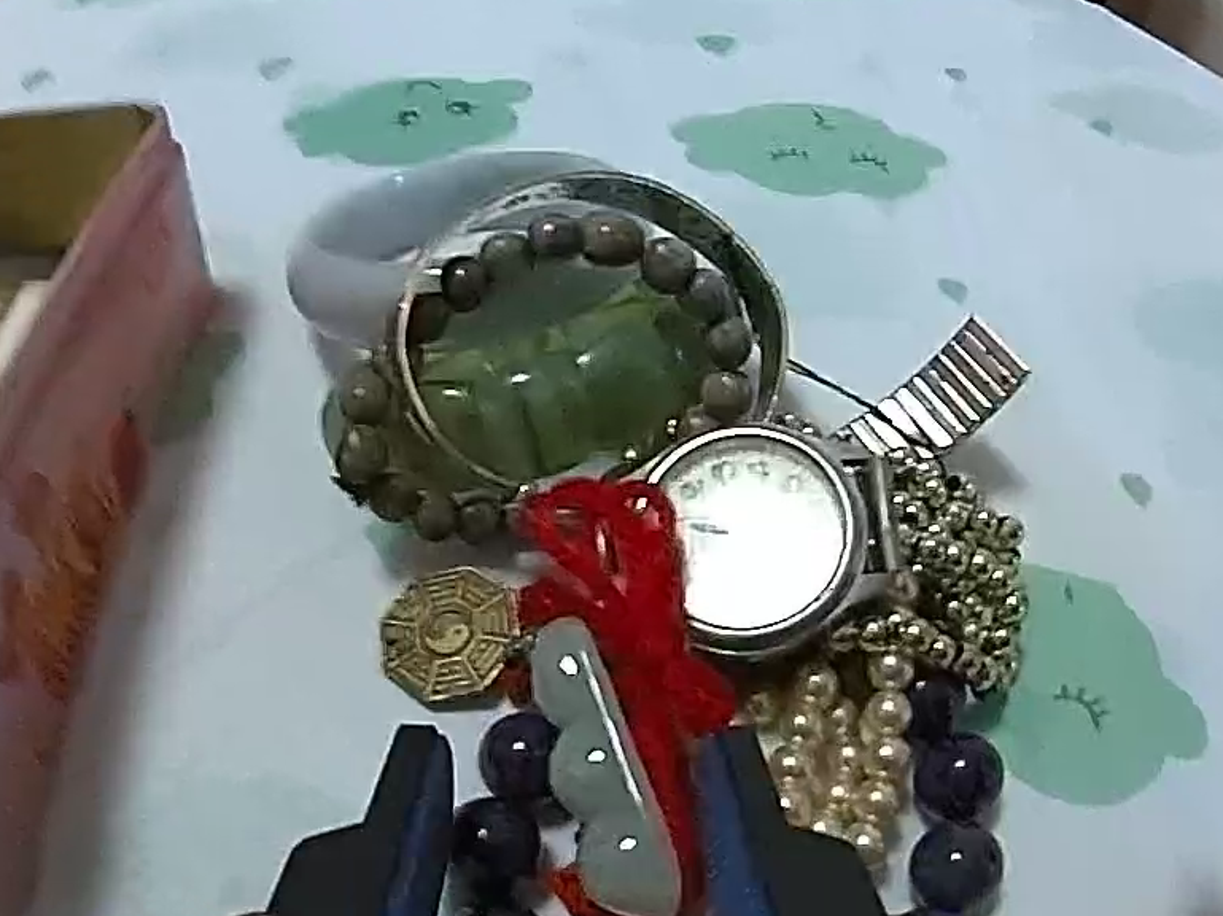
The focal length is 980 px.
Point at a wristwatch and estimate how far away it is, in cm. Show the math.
Location: (791, 544)
Opposite edges: (684, 561), (891, 496)
Size in the image = √((891 - 684)² + (561 - 496)²) = 217 px
True size ≈ 3.2 cm
Depth = focal length × true size / size in the image = 980 × 3.2 / 217 = 14.5 cm
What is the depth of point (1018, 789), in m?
0.134
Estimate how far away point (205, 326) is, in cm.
19.7
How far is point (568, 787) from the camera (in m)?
0.121
